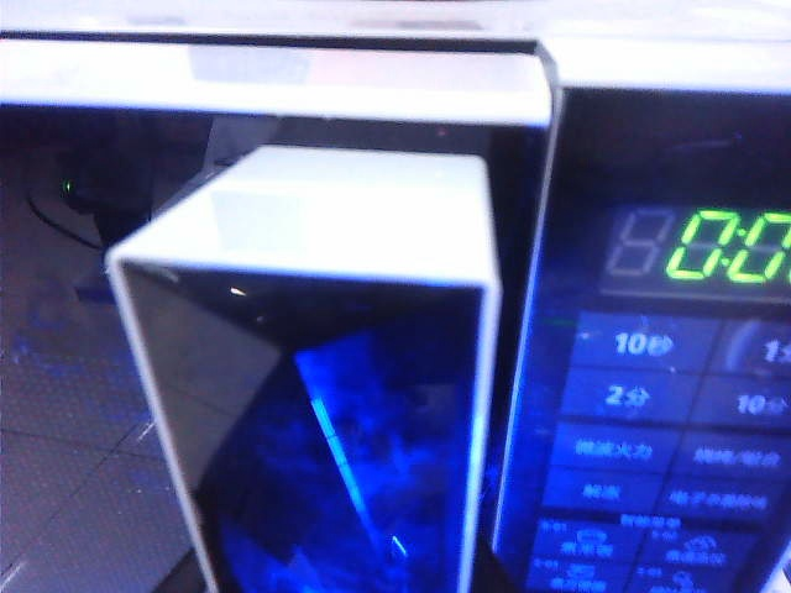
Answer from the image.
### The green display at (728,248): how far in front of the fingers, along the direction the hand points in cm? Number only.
3.3

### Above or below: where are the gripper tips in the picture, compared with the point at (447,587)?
above

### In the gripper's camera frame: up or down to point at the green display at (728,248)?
up

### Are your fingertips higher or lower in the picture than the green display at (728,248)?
lower

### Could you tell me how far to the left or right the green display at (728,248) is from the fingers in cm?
right by 6.9

